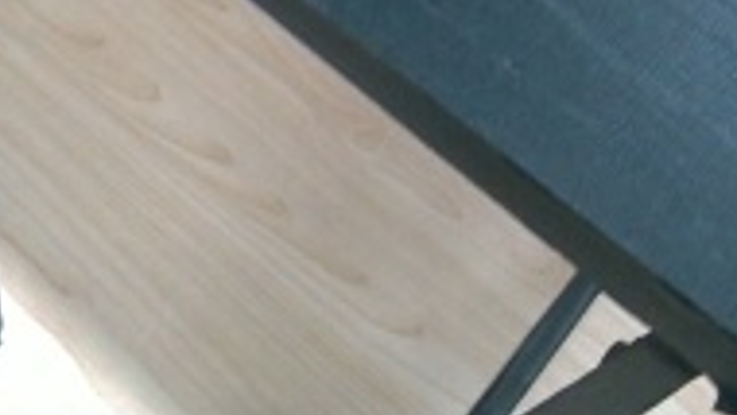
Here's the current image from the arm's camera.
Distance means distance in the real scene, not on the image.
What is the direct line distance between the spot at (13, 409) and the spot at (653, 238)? 26.7 centimeters
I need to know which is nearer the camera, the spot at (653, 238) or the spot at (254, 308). The spot at (653, 238) is the nearer one.
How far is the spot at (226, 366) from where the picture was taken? The depth is 35.7 centimeters.
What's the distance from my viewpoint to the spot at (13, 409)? I'd estimate 33.4 centimeters.
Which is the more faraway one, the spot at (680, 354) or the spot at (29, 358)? the spot at (29, 358)
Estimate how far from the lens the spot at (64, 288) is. Maybe 35.8 centimeters.
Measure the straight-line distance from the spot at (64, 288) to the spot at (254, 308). 8.1 centimeters
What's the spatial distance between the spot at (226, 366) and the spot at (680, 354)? That's roughly 22.3 centimeters.
